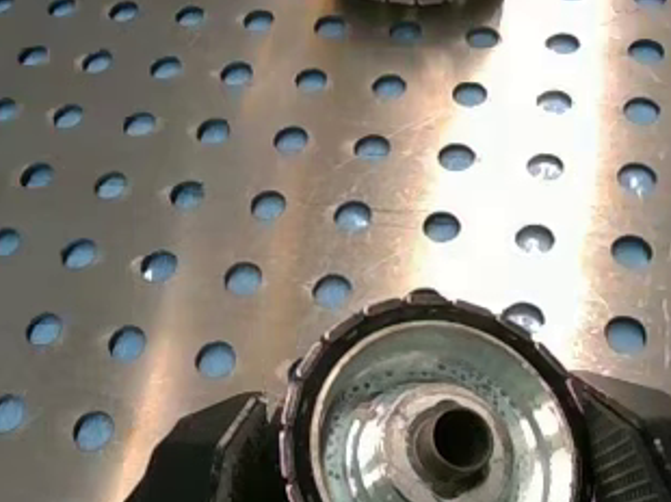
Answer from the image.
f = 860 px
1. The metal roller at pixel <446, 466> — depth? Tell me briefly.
Roughly 0.092 m.
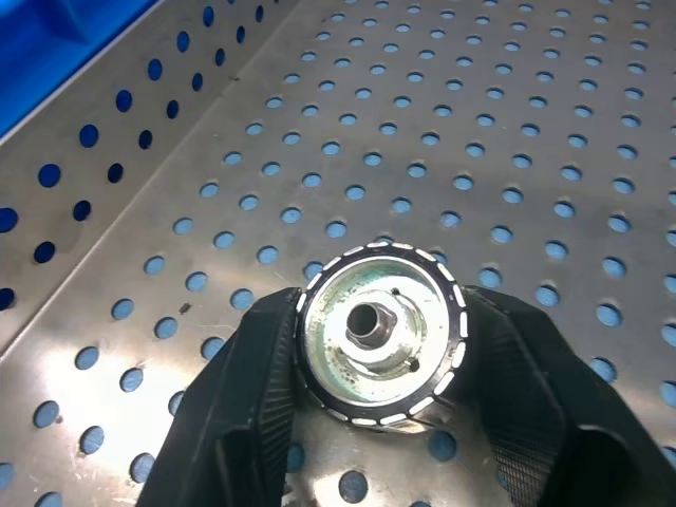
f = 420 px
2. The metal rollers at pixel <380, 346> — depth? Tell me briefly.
Roughly 0.088 m.
